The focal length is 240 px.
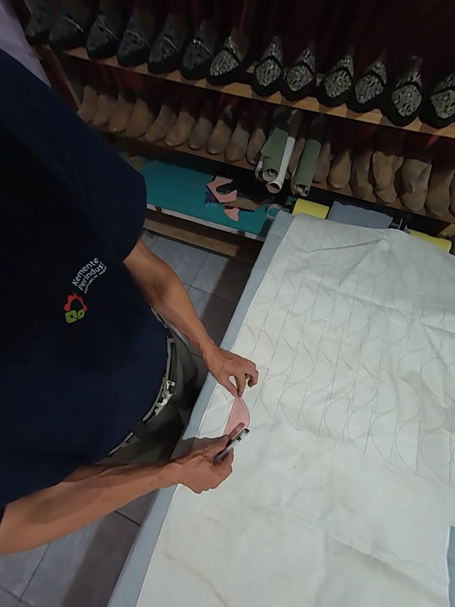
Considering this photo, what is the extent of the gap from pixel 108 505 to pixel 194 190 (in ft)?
3.818

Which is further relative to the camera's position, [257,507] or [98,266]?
[257,507]

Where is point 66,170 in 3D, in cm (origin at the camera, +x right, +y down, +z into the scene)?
(-21.6, -17.9, 31.7)

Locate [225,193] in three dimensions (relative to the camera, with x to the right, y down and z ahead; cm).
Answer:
(-1.1, -51.6, 111.2)

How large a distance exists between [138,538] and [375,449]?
58.0cm

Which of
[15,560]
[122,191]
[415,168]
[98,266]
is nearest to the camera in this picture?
[98,266]

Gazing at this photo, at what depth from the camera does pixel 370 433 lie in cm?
59.1

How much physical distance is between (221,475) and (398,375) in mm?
531

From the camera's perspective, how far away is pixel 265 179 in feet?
2.687

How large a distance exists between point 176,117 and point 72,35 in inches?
14.25

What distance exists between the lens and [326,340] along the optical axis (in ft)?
2.240

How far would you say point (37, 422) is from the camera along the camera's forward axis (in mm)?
319

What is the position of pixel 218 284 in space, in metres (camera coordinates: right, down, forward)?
(-0.063, -0.125, 1.577)

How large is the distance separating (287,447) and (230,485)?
0.157 meters

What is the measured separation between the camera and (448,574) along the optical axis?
470 millimetres

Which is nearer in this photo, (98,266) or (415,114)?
(98,266)

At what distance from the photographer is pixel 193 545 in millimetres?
497

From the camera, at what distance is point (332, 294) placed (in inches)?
29.20

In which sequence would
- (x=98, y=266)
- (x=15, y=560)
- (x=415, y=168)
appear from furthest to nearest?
(x=15, y=560), (x=415, y=168), (x=98, y=266)

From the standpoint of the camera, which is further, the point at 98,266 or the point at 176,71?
the point at 176,71

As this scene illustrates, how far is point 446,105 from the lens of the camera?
1.931ft

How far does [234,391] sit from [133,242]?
16.82 inches

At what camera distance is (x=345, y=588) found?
0.475 m
